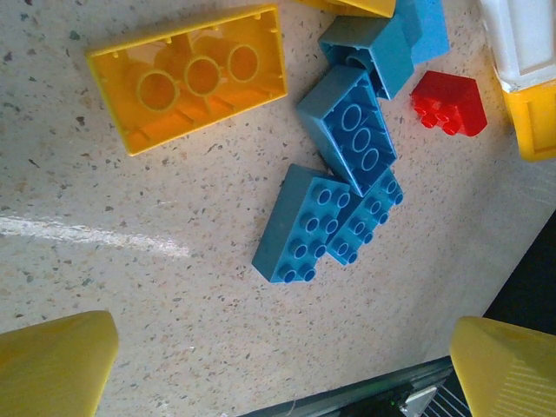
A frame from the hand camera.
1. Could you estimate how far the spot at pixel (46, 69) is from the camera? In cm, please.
~10.3 centimetres
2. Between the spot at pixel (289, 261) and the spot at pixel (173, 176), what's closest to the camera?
the spot at pixel (173, 176)
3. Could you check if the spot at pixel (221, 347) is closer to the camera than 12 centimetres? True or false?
false
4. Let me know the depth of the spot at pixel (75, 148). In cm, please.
~11.7 centimetres
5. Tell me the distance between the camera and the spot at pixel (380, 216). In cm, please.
~21.2 centimetres
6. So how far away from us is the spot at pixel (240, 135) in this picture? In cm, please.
~15.5 centimetres
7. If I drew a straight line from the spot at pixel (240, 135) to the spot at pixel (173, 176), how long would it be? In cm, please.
~3.5 centimetres
